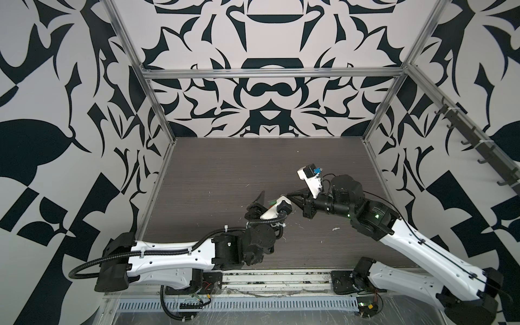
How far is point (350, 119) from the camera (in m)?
1.201
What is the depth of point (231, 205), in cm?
95.9
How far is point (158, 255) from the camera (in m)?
0.445
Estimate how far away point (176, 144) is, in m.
1.217
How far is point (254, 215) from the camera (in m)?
0.587
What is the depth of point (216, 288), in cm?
73.4
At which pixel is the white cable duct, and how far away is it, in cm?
(140, 304), 71.4 cm
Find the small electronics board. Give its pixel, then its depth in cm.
(367, 306), 71.0 cm
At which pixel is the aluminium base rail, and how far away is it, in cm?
(234, 282), 76.3 cm
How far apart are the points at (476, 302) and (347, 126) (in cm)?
95.0
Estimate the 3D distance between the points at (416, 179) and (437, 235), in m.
0.226
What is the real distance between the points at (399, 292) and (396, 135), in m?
0.714
